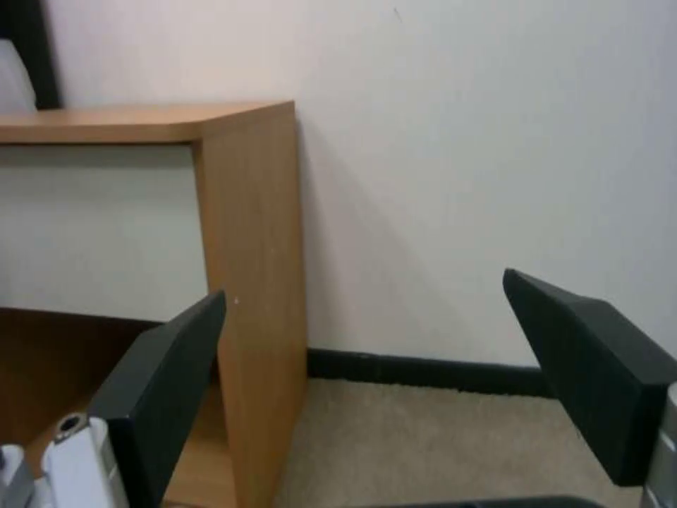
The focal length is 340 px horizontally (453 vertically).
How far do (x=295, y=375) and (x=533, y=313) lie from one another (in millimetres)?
611

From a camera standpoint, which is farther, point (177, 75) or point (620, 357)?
point (177, 75)

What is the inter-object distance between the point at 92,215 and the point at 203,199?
13.0 centimetres

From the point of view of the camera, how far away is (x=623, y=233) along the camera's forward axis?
0.61m

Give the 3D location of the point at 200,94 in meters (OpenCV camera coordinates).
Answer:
(-0.263, -0.228, 0.650)

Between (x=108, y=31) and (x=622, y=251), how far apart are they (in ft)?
3.30

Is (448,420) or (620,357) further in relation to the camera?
(448,420)

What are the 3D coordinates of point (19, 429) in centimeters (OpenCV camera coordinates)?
(-49.7, 20.5, 52.8)

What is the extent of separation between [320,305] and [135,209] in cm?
44.4

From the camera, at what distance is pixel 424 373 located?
74.8 centimetres

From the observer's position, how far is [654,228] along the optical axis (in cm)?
59.8

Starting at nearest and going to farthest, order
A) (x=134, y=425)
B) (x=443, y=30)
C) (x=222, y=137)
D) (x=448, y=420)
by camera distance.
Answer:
(x=134, y=425), (x=222, y=137), (x=443, y=30), (x=448, y=420)

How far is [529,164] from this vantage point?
59.9 cm

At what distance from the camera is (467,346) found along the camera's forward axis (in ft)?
2.37

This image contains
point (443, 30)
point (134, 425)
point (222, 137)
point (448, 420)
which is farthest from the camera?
point (448, 420)

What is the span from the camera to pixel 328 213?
682mm

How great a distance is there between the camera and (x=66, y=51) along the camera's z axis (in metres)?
0.66

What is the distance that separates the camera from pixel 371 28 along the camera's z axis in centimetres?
57.5

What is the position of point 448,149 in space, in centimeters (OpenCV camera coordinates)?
(19.7, -14.1, 61.3)

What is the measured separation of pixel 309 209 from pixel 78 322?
0.45 meters

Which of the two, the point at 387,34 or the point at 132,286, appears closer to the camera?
the point at 132,286

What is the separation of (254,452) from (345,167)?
0.40 m

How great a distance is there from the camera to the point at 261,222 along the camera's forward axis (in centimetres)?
48.0
